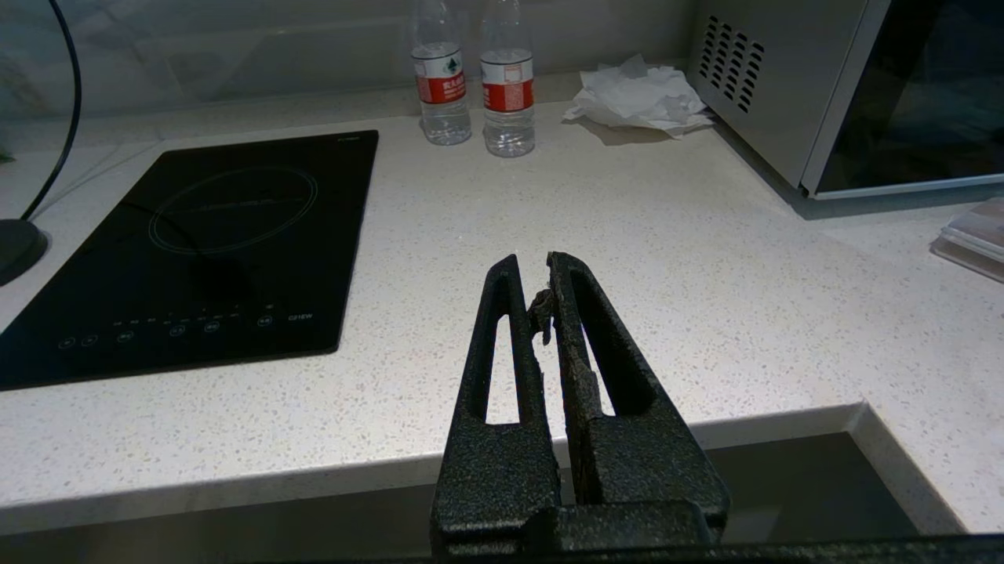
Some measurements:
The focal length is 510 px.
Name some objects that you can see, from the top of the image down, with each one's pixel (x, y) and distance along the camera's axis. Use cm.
1. clear plastic water bottle: [436, 43]; 64.2 cm
2. clear plastic water bottle: [506, 51]; 60.5 cm
3. crumpled white tissue: [633, 94]; 73.3 cm
4. silver microwave oven: [840, 98]; 45.9 cm
5. black induction cooktop: [241, 252]; 54.2 cm

